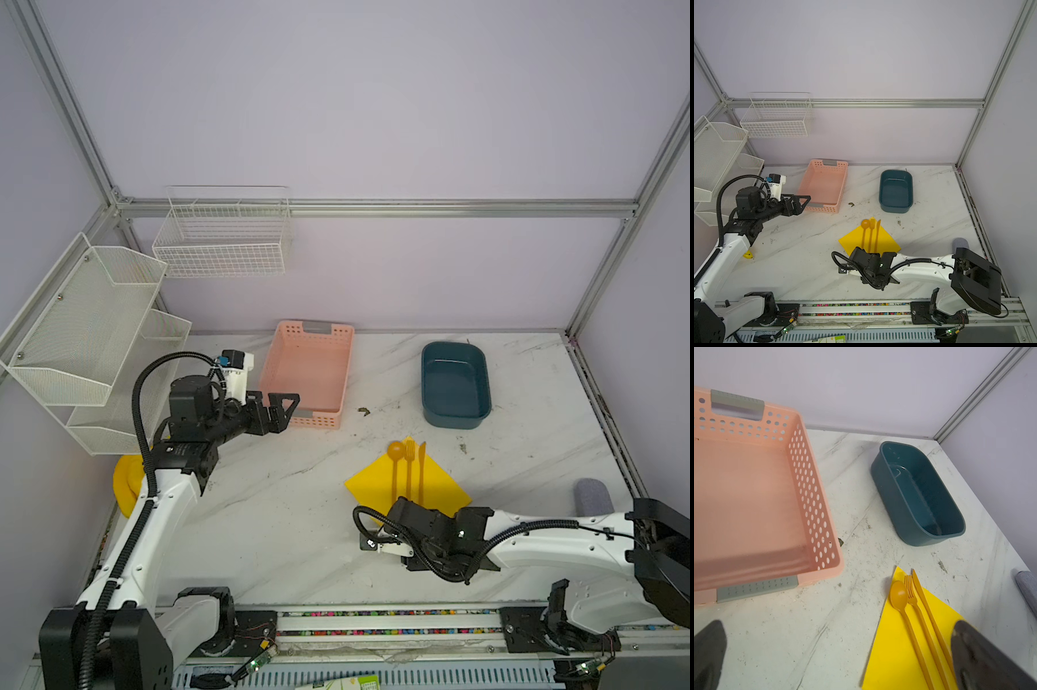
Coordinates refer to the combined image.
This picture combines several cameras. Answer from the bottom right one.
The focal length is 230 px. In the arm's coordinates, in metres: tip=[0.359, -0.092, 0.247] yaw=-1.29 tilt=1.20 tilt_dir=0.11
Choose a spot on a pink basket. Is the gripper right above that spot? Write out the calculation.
Pink basket: pixel (734, 500)
Going straight down, the gripper lands at: (757, 681)
Gap right in the picture ≈ -0.084 m
Gap up in the picture ≈ 0.216 m
Picture right, in the arm's axes = (cos(yaw), sin(yaw)) = (cos(-1.29), sin(-1.29)) = (0.277, -0.961)
Picture up, in the arm's axes = (-sin(yaw), cos(yaw)) = (0.961, 0.277)
Move = gap right · picture right + gap up · picture up = -0.084 · (0.277, -0.961) + 0.216 · (0.961, 0.277) = (0.184, 0.141) m
Goal = tip + move = (0.359, -0.092) + (0.184, 0.141) = (0.543, 0.049) m
Distance to move = √(0.184² + 0.141²) = 0.232 m
Lined up (within 0.02 m)? 0.232 ≥ 0.02, so no
